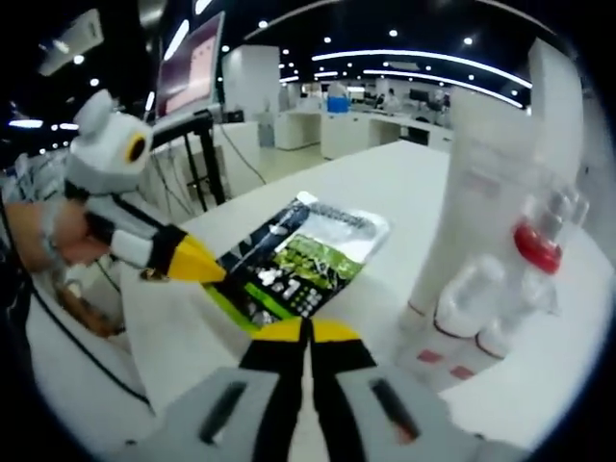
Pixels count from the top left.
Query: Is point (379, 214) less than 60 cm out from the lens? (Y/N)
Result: Y
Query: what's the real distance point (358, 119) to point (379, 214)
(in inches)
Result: 92.4 in
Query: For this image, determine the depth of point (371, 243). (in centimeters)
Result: 16.2 cm
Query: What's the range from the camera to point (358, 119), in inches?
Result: 86.1 in
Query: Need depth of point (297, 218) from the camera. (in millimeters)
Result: 191 mm
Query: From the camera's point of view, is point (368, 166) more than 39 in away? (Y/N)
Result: N
